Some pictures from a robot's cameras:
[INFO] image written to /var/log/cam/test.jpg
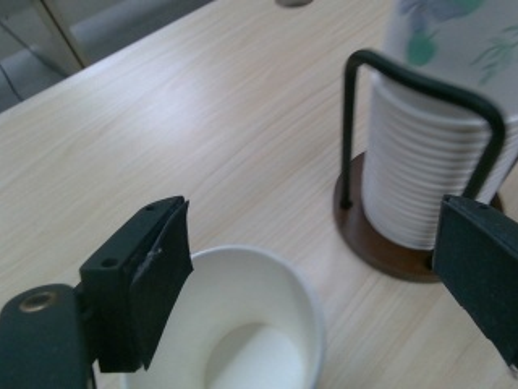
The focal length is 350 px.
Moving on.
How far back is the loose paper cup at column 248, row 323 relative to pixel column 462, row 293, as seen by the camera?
roughly 12.4 centimeters
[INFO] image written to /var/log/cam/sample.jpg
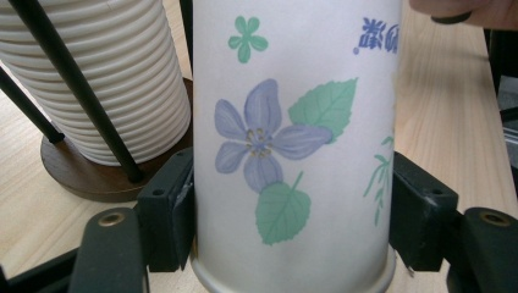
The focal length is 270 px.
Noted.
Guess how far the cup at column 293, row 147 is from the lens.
roughly 4.9 centimeters
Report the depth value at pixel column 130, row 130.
roughly 13.2 centimeters
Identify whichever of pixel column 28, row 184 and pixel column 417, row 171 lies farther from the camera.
pixel column 28, row 184
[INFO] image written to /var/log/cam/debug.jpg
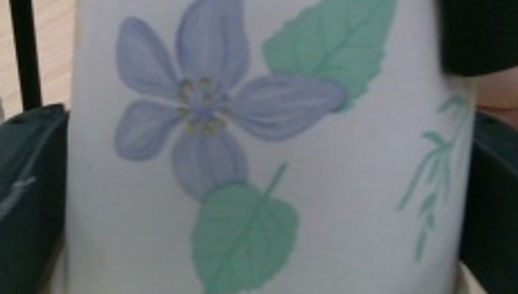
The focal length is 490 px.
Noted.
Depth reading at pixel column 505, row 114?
roughly 16.1 centimeters
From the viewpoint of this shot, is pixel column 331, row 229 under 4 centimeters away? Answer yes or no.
no
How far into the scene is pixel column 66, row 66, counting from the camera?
roughly 29.2 centimeters
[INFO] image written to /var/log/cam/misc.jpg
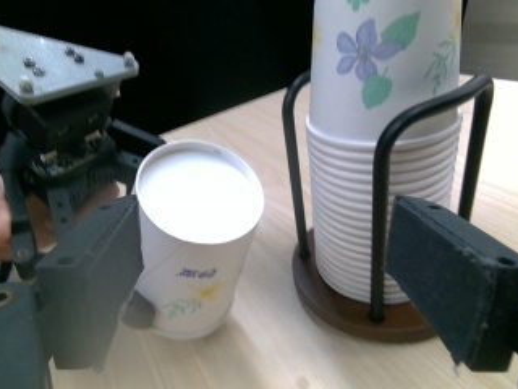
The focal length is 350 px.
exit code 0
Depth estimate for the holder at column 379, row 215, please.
roughly 15.7 centimeters
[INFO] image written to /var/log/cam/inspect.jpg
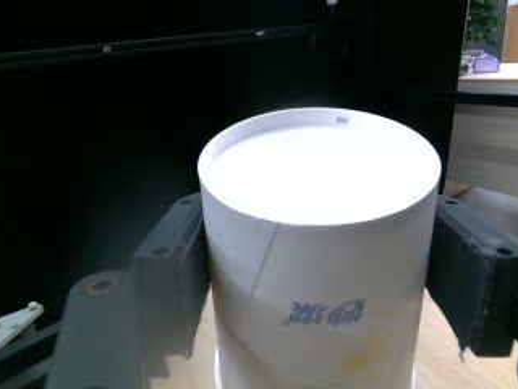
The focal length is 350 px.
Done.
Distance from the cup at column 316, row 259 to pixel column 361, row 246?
roughly 0.9 centimeters
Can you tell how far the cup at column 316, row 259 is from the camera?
roughly 6.5 centimeters
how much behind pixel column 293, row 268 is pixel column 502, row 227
roughly 157.0 centimeters
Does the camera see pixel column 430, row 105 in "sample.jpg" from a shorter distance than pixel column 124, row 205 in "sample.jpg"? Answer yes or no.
no
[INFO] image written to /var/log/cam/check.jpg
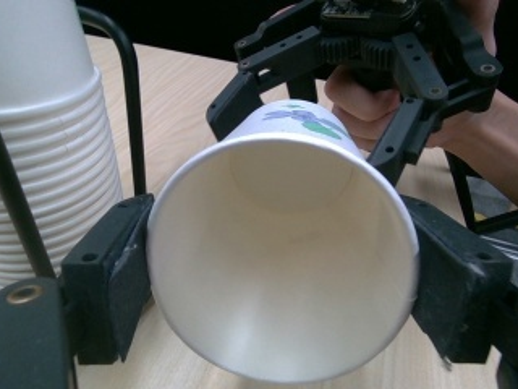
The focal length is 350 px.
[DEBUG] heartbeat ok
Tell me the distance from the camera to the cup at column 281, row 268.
roughly 11.8 centimeters
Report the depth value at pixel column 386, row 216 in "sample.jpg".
roughly 6.0 centimeters
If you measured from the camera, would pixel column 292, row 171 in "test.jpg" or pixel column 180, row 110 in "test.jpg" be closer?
pixel column 292, row 171 in "test.jpg"
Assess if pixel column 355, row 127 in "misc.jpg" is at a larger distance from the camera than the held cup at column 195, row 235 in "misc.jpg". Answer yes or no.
yes
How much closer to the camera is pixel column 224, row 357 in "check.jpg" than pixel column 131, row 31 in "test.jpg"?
133.0 centimeters
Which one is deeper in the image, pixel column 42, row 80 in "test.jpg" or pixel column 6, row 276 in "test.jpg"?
pixel column 42, row 80 in "test.jpg"
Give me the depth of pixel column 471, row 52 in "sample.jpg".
roughly 26.7 centimeters
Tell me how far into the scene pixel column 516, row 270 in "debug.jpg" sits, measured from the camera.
roughly 8.1 centimeters
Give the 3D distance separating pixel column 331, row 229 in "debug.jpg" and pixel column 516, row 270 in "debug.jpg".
roughly 3.5 centimeters
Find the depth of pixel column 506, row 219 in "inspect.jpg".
roughly 168.5 centimeters
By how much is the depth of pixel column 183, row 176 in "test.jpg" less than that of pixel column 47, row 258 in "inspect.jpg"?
80.7 centimeters
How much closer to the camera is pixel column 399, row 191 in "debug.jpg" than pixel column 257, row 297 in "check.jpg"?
3.8 centimeters
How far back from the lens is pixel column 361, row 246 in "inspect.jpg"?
roughly 6.4 centimeters
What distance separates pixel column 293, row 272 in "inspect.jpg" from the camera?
roughly 6.7 centimeters
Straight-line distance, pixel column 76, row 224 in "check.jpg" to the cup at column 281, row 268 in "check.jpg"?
roughly 8.5 centimeters
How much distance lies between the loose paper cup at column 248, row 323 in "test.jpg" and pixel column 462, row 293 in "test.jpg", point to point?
roughly 14.4 centimeters
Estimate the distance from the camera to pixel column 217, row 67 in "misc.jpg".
roughly 109.3 centimeters
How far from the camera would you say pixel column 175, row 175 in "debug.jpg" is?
roughly 6.3 centimeters
